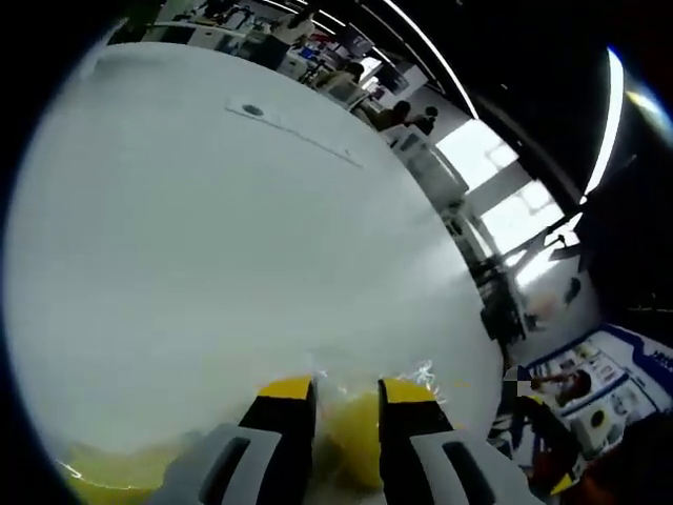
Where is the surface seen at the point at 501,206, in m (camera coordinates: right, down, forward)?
(3.122, -1.385, 3.609)

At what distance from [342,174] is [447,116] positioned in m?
5.915

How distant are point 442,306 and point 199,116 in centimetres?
44.6

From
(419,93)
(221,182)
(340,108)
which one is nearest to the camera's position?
(221,182)

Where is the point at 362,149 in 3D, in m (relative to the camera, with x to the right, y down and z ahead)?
(0.037, -0.321, 0.510)

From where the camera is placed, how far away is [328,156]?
0.338m

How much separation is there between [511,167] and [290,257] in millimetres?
5233

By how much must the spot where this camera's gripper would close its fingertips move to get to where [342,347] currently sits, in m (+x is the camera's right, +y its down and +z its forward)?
(-0.002, 0.005, 0.039)

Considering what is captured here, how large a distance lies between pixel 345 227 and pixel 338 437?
0.209 meters

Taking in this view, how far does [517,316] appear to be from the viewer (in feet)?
1.919

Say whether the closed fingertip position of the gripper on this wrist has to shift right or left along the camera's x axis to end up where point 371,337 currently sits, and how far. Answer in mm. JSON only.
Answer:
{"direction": "right", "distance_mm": 24}

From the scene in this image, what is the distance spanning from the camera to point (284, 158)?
0.243 meters

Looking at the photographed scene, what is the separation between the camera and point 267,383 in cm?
11.1

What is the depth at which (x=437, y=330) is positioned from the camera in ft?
0.942

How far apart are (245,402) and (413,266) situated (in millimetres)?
296

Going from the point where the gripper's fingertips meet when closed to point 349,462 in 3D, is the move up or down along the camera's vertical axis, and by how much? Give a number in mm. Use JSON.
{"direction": "down", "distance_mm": 76}

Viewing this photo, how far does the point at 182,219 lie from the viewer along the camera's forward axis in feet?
0.388

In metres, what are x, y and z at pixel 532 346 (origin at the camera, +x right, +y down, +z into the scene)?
(3.229, 1.258, 2.742)

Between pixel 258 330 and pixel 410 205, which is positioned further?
pixel 410 205

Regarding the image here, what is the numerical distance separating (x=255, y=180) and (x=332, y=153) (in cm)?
22.7

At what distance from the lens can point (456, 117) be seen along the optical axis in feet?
13.012

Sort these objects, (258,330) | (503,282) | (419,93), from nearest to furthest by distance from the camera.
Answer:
(258,330)
(503,282)
(419,93)

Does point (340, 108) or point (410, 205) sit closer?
point (410, 205)

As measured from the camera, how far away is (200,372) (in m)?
0.088

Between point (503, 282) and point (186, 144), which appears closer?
point (186, 144)

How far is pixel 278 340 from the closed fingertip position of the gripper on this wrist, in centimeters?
4.3

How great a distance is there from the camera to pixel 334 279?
0.197m
